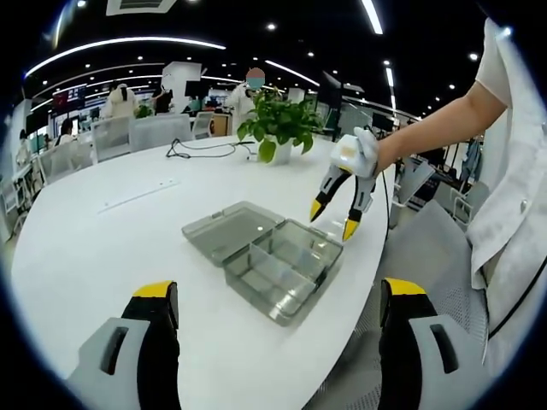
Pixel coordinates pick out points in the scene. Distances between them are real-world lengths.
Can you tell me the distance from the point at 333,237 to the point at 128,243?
0.43 metres

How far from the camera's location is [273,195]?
50.7 centimetres

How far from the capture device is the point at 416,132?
0.26 meters

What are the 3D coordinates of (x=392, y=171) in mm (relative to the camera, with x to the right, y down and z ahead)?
(850, -242, 1117)

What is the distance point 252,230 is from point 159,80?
20.807ft

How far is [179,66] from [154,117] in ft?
16.34

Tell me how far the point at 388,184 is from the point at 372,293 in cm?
74.1

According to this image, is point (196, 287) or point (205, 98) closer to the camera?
point (196, 287)

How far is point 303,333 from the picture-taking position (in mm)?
184

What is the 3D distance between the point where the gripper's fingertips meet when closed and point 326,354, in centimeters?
14.4

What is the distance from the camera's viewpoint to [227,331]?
173 mm

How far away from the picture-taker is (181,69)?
3689 mm

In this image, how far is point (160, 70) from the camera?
3.56 meters

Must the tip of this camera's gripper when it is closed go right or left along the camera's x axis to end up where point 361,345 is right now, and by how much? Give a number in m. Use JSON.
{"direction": "right", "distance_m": 0.110}

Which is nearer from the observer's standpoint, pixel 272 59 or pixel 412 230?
pixel 412 230

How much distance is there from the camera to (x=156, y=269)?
22.8 centimetres

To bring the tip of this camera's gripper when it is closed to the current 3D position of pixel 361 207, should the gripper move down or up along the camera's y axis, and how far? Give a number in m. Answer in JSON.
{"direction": "up", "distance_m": 0.052}

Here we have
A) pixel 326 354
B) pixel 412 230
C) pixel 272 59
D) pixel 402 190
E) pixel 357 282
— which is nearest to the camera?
pixel 326 354

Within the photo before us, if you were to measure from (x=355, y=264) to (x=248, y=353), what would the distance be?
0.24m

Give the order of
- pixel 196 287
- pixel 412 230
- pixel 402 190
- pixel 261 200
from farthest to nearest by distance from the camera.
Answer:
pixel 402 190, pixel 261 200, pixel 412 230, pixel 196 287

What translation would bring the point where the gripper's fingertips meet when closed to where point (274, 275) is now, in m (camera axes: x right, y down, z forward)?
(-0.007, 0.052, 0.149)

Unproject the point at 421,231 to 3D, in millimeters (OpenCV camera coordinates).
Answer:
(284, 53, 267)

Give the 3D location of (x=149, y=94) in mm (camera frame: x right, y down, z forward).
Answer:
(-4020, -3443, 3768)

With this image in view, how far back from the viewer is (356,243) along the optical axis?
36.2cm

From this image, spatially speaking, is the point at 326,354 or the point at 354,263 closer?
the point at 326,354

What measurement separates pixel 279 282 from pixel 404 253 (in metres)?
0.24

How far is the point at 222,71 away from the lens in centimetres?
425.0
